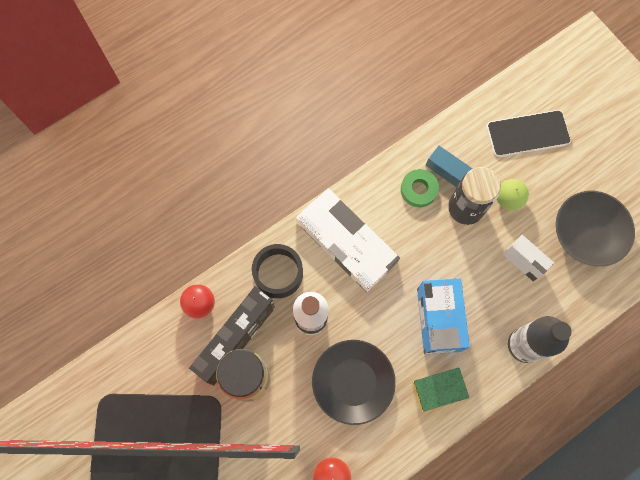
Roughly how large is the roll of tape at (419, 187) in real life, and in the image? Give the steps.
Actual size ~ 7.6 cm
Edge pixels: (411, 205), (428, 171)
Size in pixels = sqrt((428 - 411)**2 + (205 - 171)**2) = 38 px
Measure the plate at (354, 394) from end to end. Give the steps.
Actual size ~ 14.6 cm
Edge pixels: (354, 340), (354, 424)
Size in pixels = 424 - 340 = 84 px
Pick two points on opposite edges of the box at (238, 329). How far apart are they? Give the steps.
Actual size ~ 17.8 cm
Edge pixels: (200, 377), (266, 295)
Size in pixels = sqrt((266 - 200)**2 + (377 - 295)**2) = 105 px
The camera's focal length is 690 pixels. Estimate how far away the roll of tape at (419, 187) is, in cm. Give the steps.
Distance = focal length * actual size / size in pixels = 690 * 7.6 / 38 = 138.0 cm
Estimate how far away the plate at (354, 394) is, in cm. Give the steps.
Distance = focal length * actual size / size in pixels = 690 * 14.6 / 84 = 119.9 cm
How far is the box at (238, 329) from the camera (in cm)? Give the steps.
Distance = focal length * actual size / size in pixels = 690 * 17.8 / 105 = 117.0 cm
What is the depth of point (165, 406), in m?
1.222
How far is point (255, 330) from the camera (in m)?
1.247
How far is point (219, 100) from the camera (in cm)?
211.2
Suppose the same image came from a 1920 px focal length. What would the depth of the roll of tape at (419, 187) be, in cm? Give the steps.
Distance = focal length * actual size / size in pixels = 1920 * 7.6 / 38 = 384.0 cm
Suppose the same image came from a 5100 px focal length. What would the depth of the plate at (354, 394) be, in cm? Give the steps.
Distance = focal length * actual size / size in pixels = 5100 * 14.6 / 84 = 886.4 cm
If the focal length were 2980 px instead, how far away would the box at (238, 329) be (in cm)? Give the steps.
Distance = focal length * actual size / size in pixels = 2980 * 17.8 / 105 = 505.2 cm
